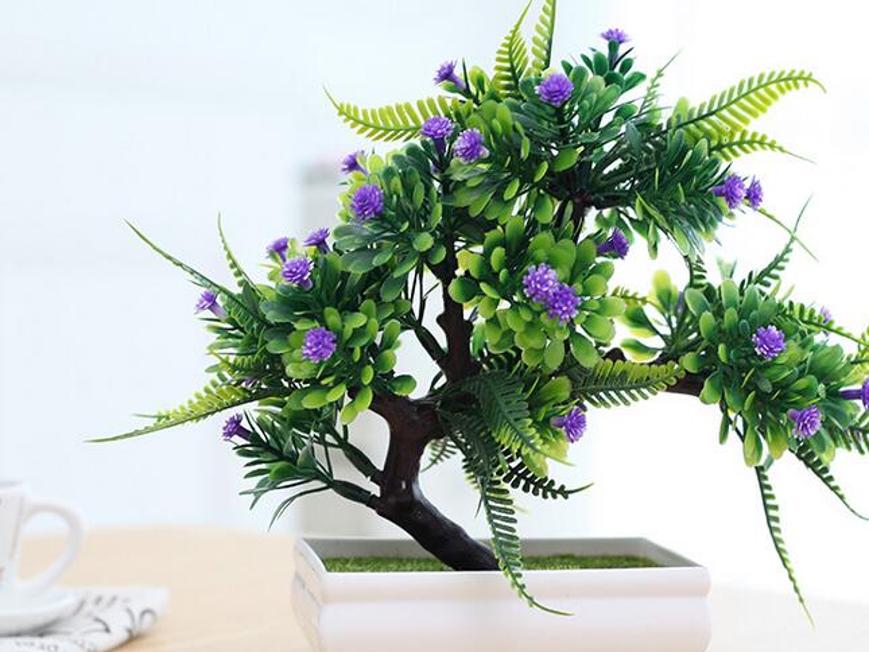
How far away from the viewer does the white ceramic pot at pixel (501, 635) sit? 63.0 cm
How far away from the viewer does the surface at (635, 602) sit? 63.8 cm
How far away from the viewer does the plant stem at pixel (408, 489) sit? 65.0 cm
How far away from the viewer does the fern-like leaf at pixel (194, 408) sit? 61.5 cm
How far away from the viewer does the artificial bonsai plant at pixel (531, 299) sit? 59.5 cm
